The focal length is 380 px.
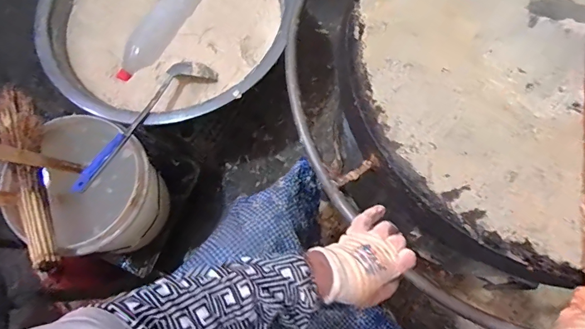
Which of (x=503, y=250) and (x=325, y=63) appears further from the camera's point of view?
(x=325, y=63)

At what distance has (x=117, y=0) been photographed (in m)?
0.858

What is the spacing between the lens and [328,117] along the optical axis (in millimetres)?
1116

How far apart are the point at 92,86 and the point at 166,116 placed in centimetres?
22.2

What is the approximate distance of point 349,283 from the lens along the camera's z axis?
460mm

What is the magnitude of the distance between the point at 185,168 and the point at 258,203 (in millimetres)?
455

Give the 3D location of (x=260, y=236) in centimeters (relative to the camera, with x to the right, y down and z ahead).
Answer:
(-4.5, 10.1, 53.7)

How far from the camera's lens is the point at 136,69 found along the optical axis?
2.738 feet

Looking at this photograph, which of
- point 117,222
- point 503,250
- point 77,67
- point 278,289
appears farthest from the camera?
point 77,67

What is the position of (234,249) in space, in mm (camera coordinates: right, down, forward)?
(-79, 117, 524)

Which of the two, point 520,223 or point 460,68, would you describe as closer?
point 520,223

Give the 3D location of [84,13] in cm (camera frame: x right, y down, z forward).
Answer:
(-46.7, -33.8, 84.5)

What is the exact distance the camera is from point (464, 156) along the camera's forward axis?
52.1cm

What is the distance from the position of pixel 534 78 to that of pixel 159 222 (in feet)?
2.473

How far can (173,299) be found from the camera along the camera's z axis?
1.149 feet

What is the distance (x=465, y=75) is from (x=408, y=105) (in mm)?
96

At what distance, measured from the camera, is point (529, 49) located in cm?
57.3

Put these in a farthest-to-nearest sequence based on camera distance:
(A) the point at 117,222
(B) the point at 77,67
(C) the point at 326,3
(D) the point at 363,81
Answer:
1. (C) the point at 326,3
2. (B) the point at 77,67
3. (A) the point at 117,222
4. (D) the point at 363,81

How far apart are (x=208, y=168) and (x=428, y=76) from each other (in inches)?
27.62

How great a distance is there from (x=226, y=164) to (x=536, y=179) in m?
0.786

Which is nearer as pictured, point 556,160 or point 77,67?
point 556,160

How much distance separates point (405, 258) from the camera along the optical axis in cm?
49.2

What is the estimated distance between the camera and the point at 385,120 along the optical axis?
0.538 m
